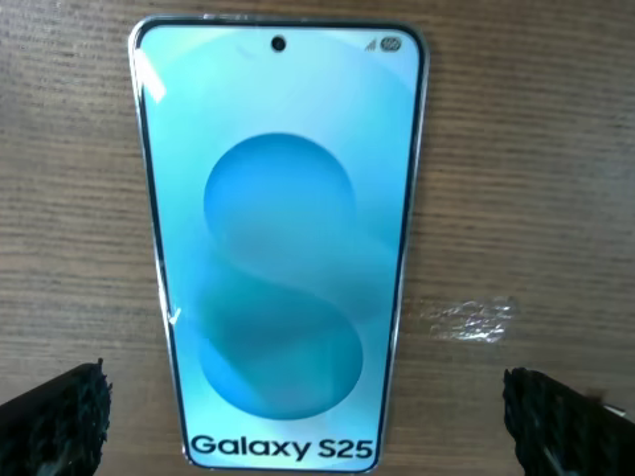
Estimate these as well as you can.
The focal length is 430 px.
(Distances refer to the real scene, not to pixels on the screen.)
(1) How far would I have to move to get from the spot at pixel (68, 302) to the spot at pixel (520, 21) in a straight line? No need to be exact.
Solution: 15 cm
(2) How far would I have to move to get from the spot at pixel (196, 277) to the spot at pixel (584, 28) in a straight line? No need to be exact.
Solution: 12 cm
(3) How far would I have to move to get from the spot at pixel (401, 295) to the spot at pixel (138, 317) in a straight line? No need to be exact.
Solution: 8 cm
